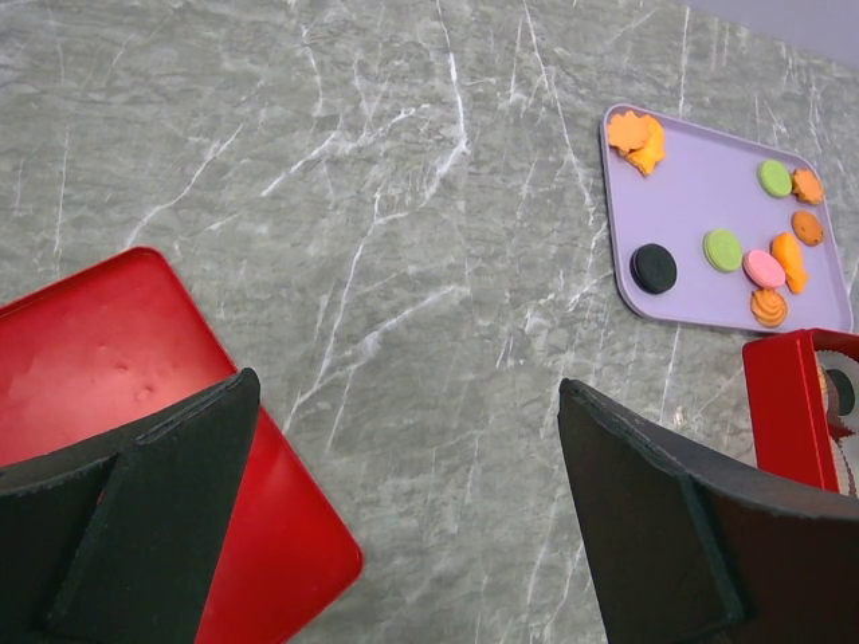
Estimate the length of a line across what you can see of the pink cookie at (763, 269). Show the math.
Real span ≈ 4.5 cm
Edges: (747, 253), (780, 286)
Span in the image = √((780 - 747)² + (286 - 253)²) = 47 px
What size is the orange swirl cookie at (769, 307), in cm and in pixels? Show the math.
Real span ≈ 3.9 cm
Edges: (769, 289), (769, 328)
Span in the image = 328 - 289 = 39 px
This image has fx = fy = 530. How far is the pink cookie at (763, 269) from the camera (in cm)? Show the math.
Distance from the camera = focal length · real span / span in the image = 530 · 4.5 / 47 = 50.7 cm
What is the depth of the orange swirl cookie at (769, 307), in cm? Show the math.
Distance from the camera = focal length · real span / span in the image = 530 · 3.9 / 39 = 53.0 cm
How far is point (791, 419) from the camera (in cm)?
44.7
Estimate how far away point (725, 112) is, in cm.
59.2
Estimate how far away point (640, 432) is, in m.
0.101
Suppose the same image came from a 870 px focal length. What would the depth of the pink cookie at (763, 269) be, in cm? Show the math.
Distance from the camera = focal length · real span / span in the image = 870 · 4.5 / 47 = 83.3 cm
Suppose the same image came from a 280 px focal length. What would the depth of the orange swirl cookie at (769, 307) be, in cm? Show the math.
Distance from the camera = focal length · real span / span in the image = 280 · 3.9 / 39 = 28.0 cm
